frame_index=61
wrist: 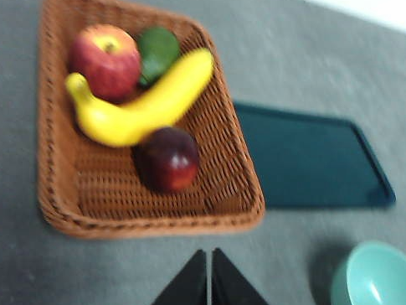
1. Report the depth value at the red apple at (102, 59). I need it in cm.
36.3
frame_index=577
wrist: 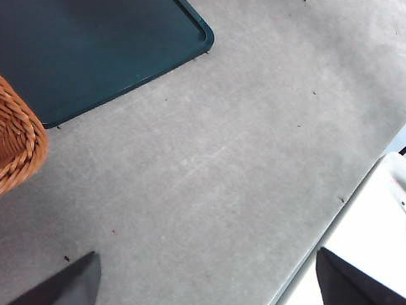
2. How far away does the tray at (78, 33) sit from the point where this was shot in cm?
41.4
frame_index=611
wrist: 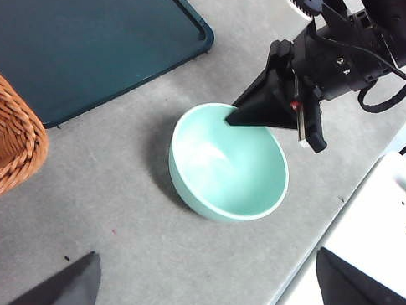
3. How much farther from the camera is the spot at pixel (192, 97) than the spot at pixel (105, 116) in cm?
6.0
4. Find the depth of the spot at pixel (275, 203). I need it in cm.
35.0
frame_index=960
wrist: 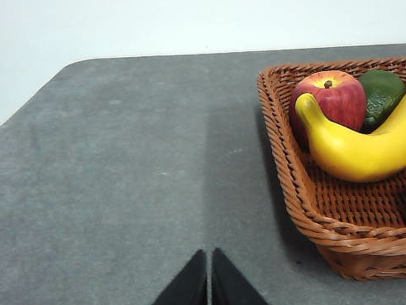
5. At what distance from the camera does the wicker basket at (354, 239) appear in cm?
20.2
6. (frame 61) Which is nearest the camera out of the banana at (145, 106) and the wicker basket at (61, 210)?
wicker basket
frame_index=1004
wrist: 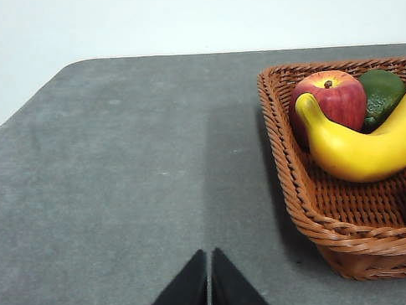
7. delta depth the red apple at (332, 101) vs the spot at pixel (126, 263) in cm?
5.3
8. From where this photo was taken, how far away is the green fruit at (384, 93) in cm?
36.8
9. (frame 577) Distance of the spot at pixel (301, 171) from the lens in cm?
45.7
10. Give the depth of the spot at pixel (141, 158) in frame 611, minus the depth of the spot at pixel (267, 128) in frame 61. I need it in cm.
-14.4
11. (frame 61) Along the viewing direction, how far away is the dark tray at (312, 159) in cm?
52.2
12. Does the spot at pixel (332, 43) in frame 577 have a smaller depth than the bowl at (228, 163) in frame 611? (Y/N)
N.
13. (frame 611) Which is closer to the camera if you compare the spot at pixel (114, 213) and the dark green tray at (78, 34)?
spot at pixel (114, 213)
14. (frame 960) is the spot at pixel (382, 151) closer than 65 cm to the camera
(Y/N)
Y.
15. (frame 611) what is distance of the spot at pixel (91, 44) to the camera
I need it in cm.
41.5
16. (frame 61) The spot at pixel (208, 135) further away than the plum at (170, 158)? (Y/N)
Y.
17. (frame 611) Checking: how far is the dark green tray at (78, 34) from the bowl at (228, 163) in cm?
21.1
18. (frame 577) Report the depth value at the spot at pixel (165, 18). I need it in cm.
48.2
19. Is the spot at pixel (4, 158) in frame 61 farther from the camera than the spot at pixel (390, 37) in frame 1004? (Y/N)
N.
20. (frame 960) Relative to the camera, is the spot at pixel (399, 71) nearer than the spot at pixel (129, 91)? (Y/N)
Y.
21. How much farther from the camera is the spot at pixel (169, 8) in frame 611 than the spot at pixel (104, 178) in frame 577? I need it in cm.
14.3
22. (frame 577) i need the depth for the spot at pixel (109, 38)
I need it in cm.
42.9
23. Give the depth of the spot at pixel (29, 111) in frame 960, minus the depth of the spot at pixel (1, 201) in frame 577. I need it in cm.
22.2
